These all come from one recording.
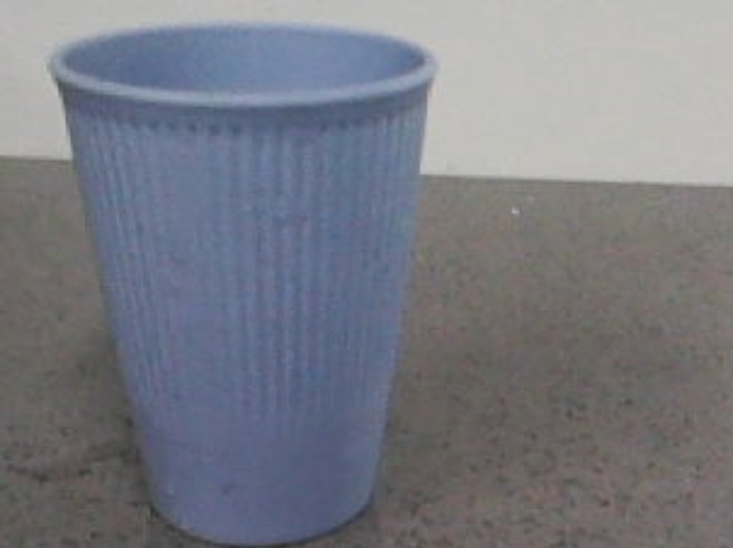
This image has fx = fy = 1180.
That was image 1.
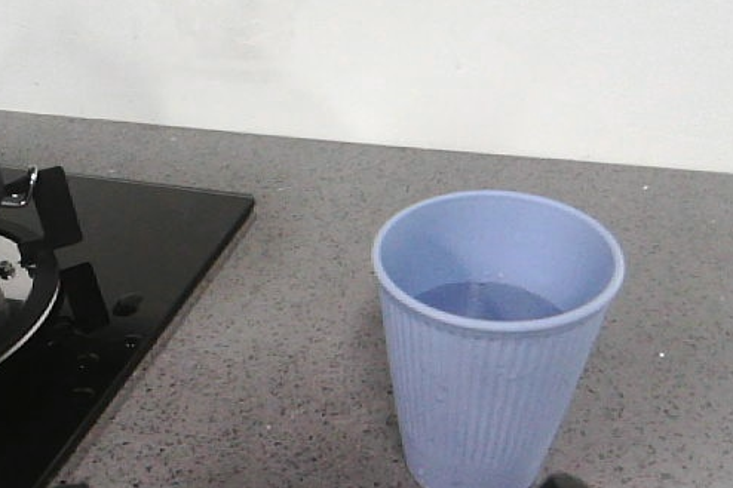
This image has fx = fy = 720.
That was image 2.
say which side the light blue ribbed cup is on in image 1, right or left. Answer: Left.
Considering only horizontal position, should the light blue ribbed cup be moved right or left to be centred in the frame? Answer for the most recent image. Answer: Left.
